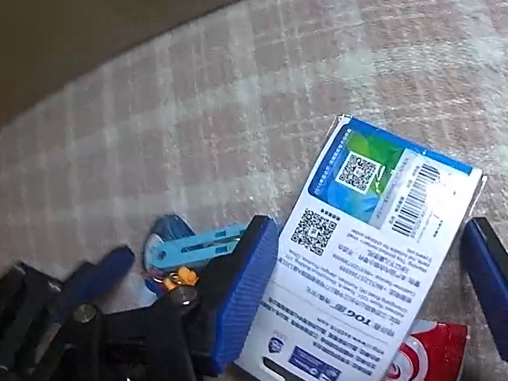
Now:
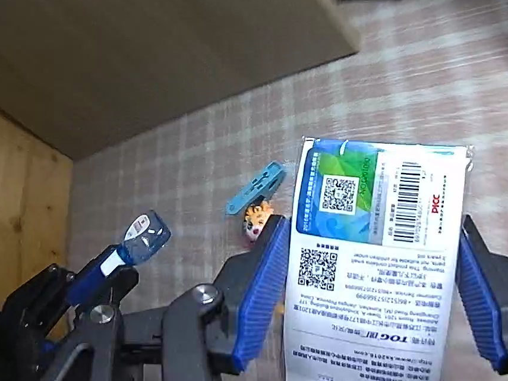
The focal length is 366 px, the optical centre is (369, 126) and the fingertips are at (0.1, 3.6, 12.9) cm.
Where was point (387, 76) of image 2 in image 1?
[453, 3]
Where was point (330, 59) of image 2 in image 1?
out of view
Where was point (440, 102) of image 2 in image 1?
out of view
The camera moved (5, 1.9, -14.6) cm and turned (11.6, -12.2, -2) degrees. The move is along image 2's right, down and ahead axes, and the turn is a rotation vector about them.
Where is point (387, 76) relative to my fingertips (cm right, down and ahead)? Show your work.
In image 1: (453, 3)
Lens distortion: small
Without the rotation = (453, 3) rotated by (-11.6, 12.2, 2) degrees = (538, 80)
Disparity in x = 538 - 387 = 151 px
Pixels from centre = 538 - 369 = 169 px
Depth = (focal length * move right - pixels from centre * move ahead) / disparity = (366 * 5 - 169 * (-14.6)) / 151 = (1830 - (-2467.4)) / 151 = 4297.4 / 151 = 28.5 cm
Right of the camera = (x - centre x) * depth / focal length = (387 - 369) * 28.5 / 366 = 1.4 cm
Down from the camera = (y - centre y) * depth / focal length = (76 - 126) * 28.5 / 366 = -3.9 cm
From the fingertips = (right, down, depth) - fingertips = (1.4, -3.9, 28.5) - (0.1, 3.6, 12.9) = (1.3, -7.5, 15.6) cm
If I closed now, would that point be between the fingertips? no
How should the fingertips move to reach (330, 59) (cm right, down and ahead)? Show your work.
In image 1: out of view, so can't triangulate
Estimated depth: about 30.2 cm
Right of the camera: about -3.3 cm
Down from the camera: about -5.7 cm
From the fingertips = (right, down, depth) - fingertips = (-3.3, -5.7, 30.2) - (0.1, 3.6, 12.9) = (-3.4, -9.3, 17.3) cm
If I closed now, would that point be between the fingertips? no
